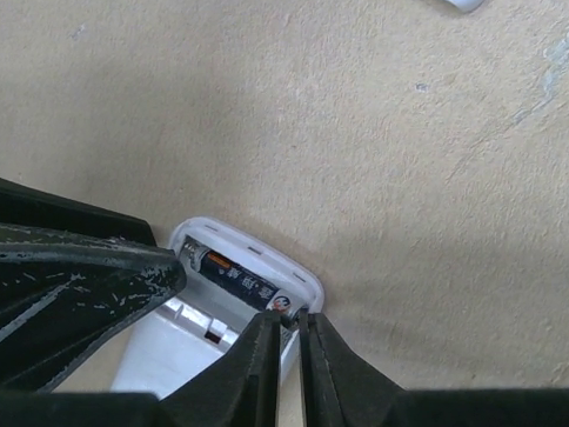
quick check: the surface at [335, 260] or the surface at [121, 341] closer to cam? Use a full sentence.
Out of the surface at [335, 260] and the surface at [121, 341], closest to the camera is the surface at [335, 260].
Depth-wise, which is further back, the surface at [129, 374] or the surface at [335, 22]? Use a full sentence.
Ranking the surface at [129, 374] and the surface at [335, 22] by depth, the farther comes out as the surface at [129, 374].
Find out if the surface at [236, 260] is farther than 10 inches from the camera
no
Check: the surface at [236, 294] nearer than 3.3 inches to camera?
no
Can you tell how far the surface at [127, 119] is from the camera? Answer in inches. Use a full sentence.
The camera's distance to the surface at [127, 119] comes out to 7.0 inches.
